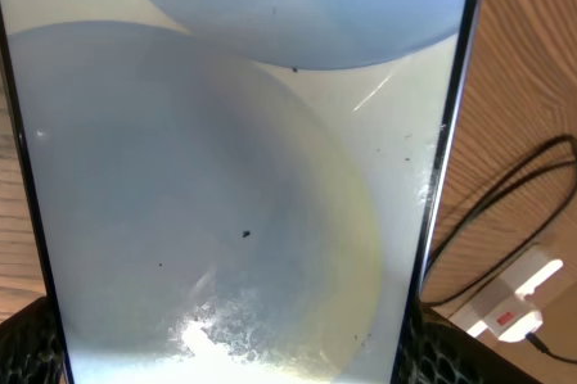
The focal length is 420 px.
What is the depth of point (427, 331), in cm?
8.2
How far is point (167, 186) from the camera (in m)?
0.076
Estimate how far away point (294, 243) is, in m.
0.080
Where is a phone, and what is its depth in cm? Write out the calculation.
Location: (235, 71)
Endpoints: (23, 173), (442, 173)
Apparent size = 442 - 23 = 419 px
Physical size ≈ 7.4 cm
Depth = focal length * physical size / apparent size = 420 * 7.4 / 419 = 7.4 cm
